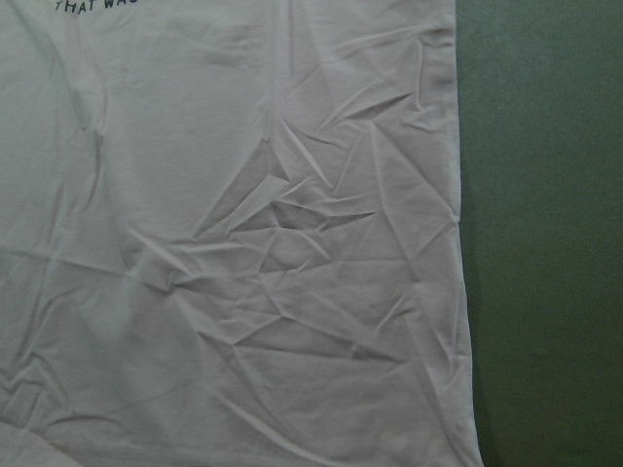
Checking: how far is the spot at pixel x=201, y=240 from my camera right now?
That's 0.270 meters.
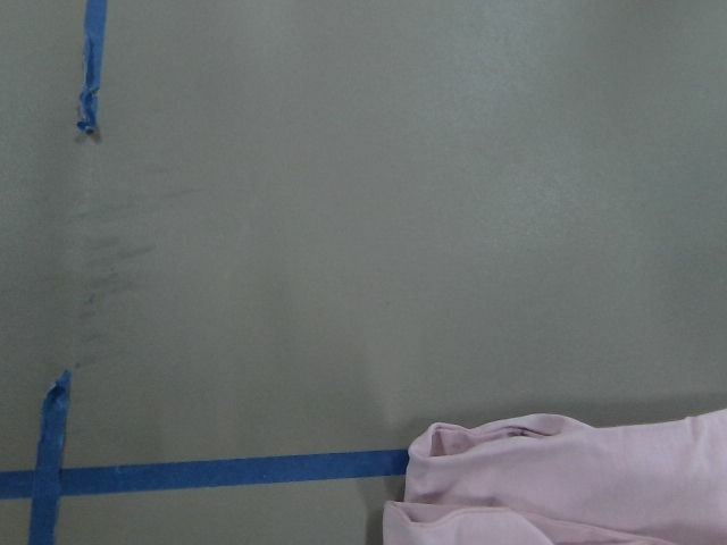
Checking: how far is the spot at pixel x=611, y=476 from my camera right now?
That's 0.220 meters.
